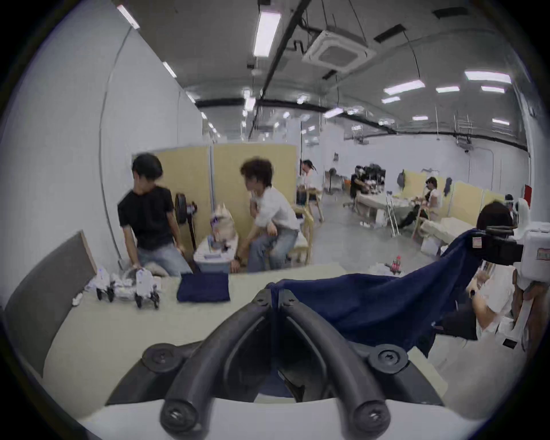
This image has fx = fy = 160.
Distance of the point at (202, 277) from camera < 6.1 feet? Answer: Yes
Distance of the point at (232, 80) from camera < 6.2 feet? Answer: No
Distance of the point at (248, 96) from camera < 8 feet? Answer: No
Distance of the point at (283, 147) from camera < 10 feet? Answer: Yes
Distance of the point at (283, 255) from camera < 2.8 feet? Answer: No
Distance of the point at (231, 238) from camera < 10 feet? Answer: Yes
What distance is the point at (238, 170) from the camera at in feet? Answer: 5.8 feet
